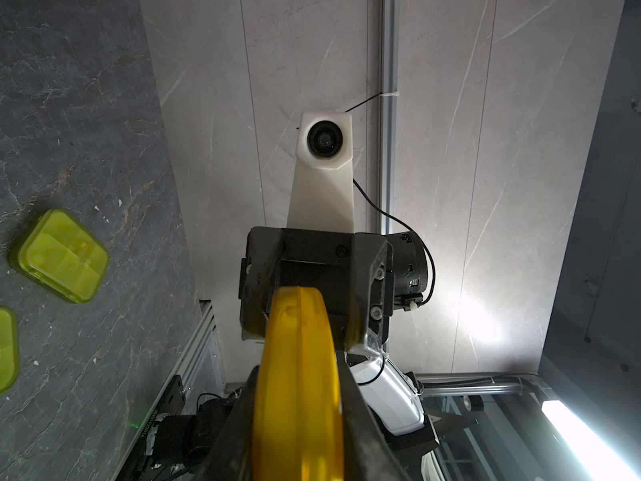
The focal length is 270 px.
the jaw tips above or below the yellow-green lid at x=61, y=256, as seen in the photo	below
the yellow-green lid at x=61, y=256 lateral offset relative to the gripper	left: 25.4cm
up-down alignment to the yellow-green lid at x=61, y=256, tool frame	down: 6.5cm
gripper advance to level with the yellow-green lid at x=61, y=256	18.2cm
